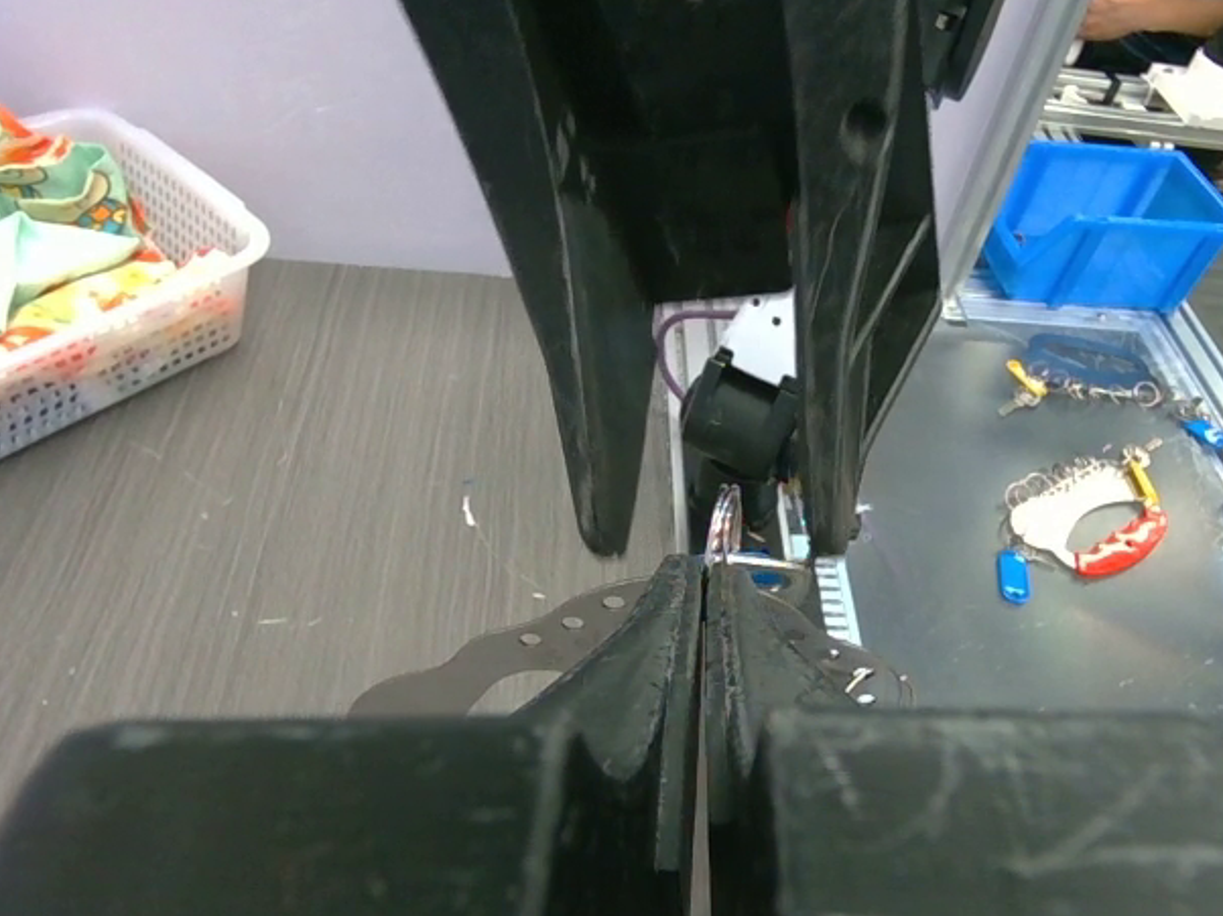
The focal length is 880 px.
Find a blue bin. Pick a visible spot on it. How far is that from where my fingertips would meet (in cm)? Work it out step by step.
Where the fingertips would meet: at (698, 572), depth ≈ 14.9 cm
Blue bin: at (1116, 226), depth ≈ 85.6 cm
Forward = object depth - fingertip depth = 85.6 - 14.9 = 70.7 cm
Right of the fingertips ≈ 39.8 cm
Down from the fingertips ≈ -25.4 cm
Distance = √(forward² + right² + down²) = √(70.7² + 39.8² + (-25.4)²) = 85.0 cm
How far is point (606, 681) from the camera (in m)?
0.089
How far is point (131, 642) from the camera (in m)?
0.541
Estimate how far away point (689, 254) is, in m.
0.212
